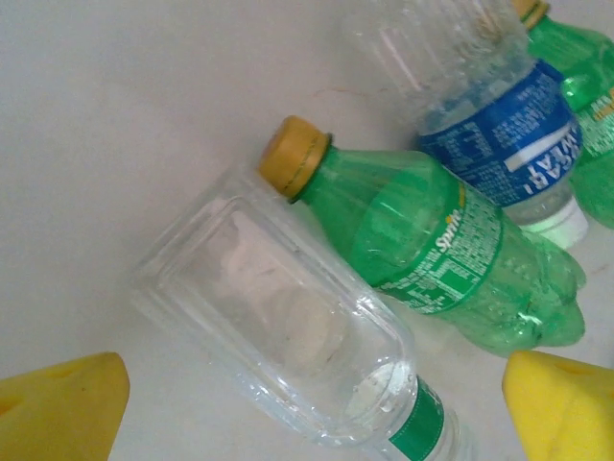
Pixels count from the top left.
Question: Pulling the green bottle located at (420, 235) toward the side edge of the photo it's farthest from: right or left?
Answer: left

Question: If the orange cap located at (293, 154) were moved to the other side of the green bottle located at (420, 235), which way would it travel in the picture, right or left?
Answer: right

